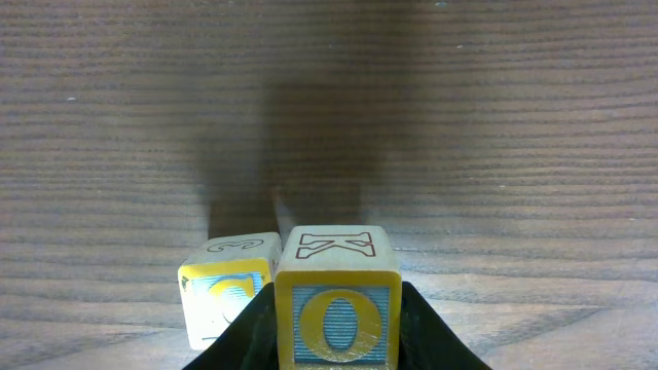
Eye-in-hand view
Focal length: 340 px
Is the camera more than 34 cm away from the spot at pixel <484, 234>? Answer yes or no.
No
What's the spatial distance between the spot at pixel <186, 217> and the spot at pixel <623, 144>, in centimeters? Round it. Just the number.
18
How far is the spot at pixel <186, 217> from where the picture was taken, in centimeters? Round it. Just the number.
13
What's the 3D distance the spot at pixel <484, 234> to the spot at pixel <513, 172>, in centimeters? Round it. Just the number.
3
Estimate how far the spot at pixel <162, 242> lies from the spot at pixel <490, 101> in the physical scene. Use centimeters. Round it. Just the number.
14
